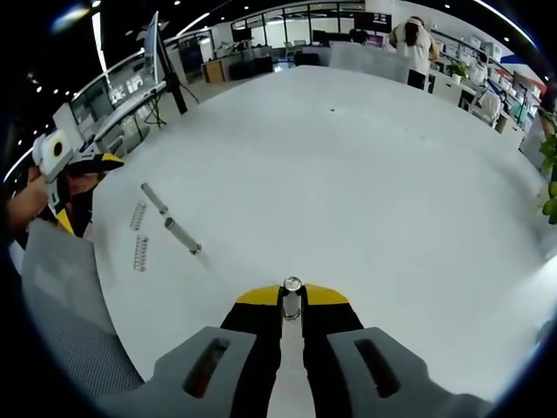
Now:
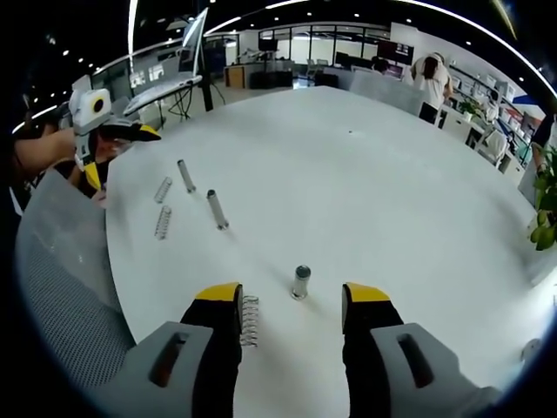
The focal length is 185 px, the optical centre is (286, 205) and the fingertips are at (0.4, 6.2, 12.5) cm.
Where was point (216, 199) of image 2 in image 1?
[178, 226]
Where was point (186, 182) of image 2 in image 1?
[157, 204]
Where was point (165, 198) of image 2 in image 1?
[141, 223]
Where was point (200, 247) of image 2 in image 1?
[178, 276]
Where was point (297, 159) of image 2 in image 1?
[275, 153]
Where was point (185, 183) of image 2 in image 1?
[156, 205]
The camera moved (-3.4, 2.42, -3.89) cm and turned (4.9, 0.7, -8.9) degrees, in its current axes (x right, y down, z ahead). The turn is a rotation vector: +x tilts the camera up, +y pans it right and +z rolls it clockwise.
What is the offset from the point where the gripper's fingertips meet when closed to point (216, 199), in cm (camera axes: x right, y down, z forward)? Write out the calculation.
Same point in image 1: (178, 226)
Lens distortion: too large to triangulate
Depth ≈ 19.5 cm
Right of the camera ≈ -7.8 cm
Down from the camera ≈ -0.6 cm
Offset = (right, down, depth) − fingertips = (-7.8, -0.6, 19.5) − (0.4, 6.2, 12.5) = (-8.2, -6.8, 7.0) cm
Would closing now pinch that exact spot? no
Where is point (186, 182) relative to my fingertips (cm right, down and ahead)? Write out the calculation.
Same point in image 1: (157, 204)
Lens distortion: too large to triangulate
Depth ≈ 26.2 cm
Right of the camera ≈ -15.9 cm
Down from the camera ≈ -3.7 cm
Offset = (right, down, depth) − fingertips = (-15.9, -3.7, 26.2) − (0.4, 6.2, 12.5) = (-16.3, -9.9, 13.7) cm
Would closing now pinch that exact spot? no
